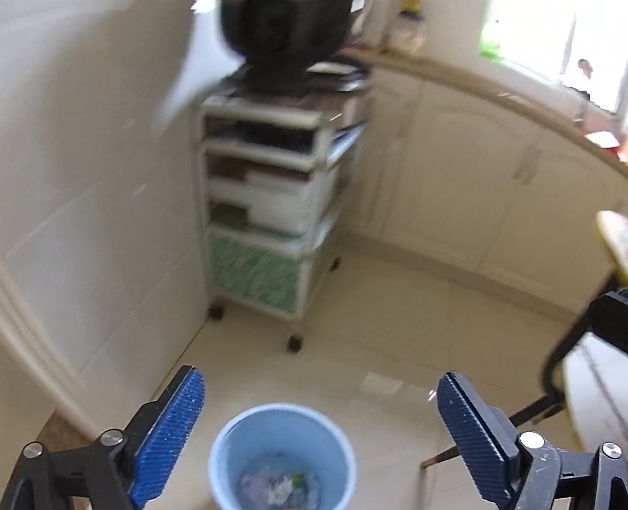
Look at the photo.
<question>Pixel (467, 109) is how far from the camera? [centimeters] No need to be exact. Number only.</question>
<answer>92</answer>
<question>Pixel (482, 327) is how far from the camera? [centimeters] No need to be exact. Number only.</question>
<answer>114</answer>
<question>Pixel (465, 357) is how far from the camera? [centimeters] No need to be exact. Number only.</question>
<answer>102</answer>
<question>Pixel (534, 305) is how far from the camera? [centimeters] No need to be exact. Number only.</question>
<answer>122</answer>
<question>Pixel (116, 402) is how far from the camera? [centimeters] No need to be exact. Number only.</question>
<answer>59</answer>
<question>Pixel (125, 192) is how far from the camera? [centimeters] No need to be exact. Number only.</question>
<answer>48</answer>
